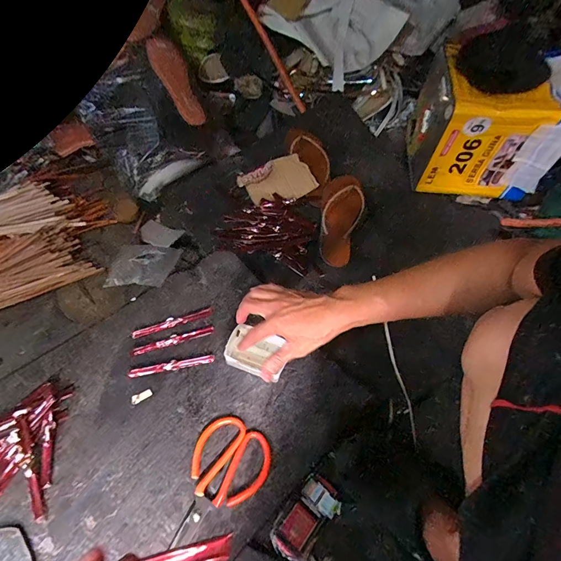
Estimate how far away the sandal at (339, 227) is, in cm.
76.5
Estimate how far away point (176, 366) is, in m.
0.56
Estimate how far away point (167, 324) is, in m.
0.60
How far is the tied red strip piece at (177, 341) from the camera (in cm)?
59.0
